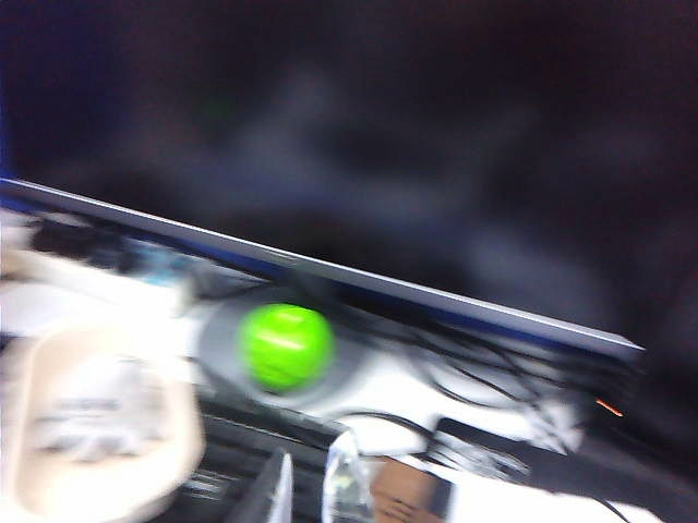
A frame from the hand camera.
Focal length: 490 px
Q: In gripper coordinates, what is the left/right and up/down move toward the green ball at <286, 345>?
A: left: 2.3 inches and down: 8.5 inches
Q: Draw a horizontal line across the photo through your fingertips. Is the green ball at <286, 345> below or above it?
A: above
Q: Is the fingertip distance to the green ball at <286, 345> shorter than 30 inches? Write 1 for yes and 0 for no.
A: 1
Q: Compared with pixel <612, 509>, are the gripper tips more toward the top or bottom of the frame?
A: top
